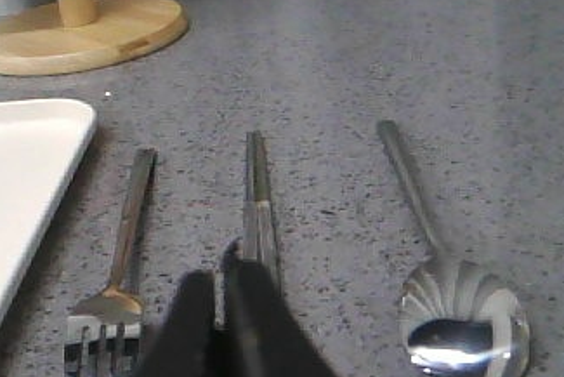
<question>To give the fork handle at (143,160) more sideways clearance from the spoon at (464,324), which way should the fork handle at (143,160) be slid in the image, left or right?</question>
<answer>Left.</answer>
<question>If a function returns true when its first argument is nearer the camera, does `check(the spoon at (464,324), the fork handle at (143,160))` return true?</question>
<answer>Yes.</answer>
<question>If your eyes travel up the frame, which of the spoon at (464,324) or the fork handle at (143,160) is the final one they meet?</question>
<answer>The fork handle.</answer>
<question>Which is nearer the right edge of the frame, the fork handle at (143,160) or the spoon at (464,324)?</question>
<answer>The spoon.</answer>
